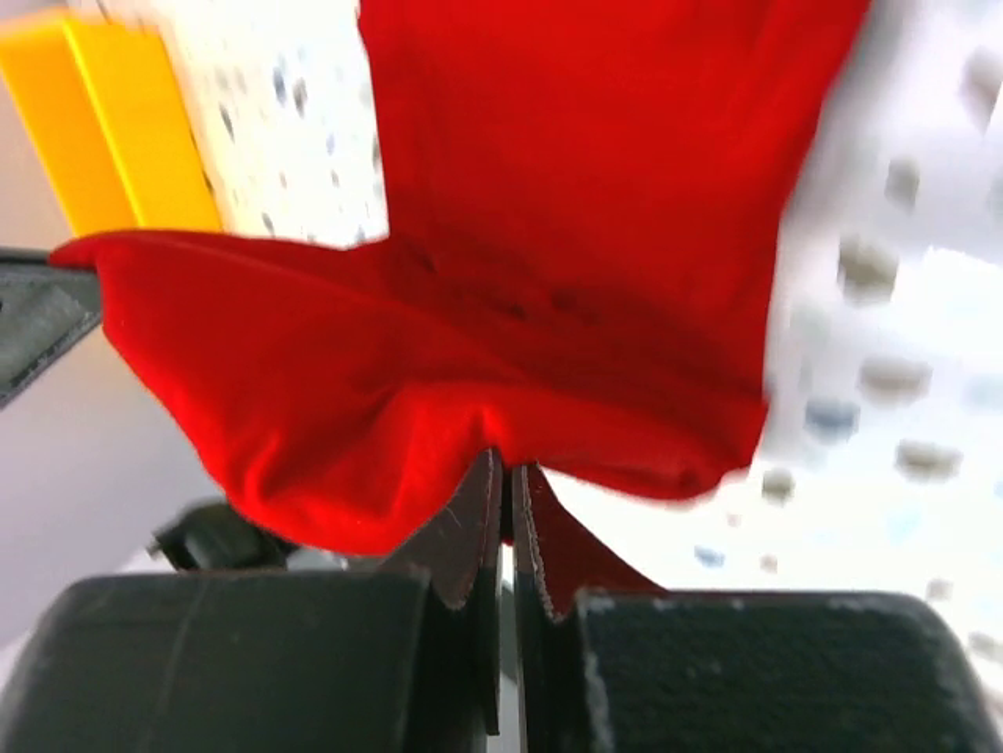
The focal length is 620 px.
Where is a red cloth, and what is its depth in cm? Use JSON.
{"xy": [593, 157], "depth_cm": 23.2}
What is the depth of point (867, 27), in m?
0.165
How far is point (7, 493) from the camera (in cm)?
66.4
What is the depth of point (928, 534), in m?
0.216
